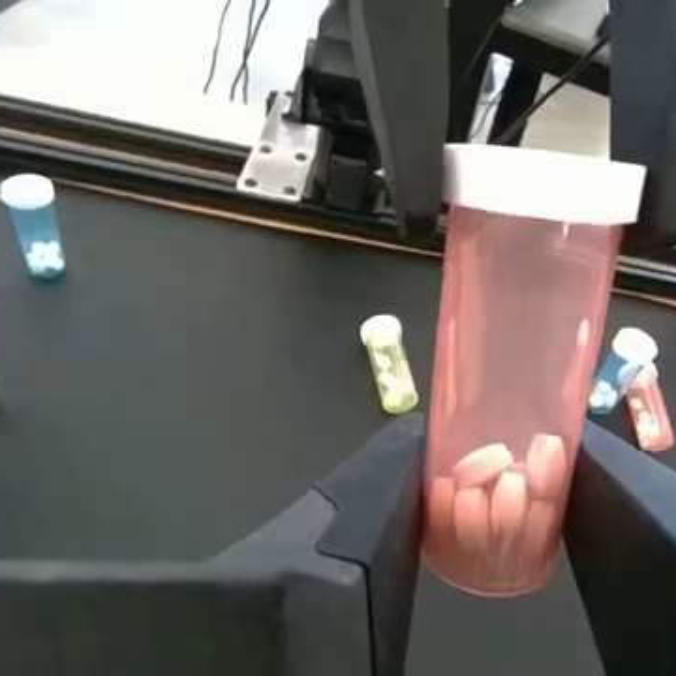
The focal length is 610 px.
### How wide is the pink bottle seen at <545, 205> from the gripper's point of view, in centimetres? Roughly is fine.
2

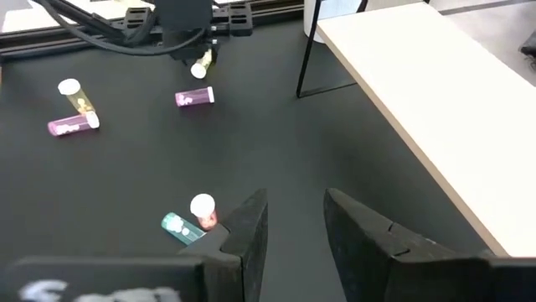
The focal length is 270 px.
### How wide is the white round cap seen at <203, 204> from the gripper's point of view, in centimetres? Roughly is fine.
3

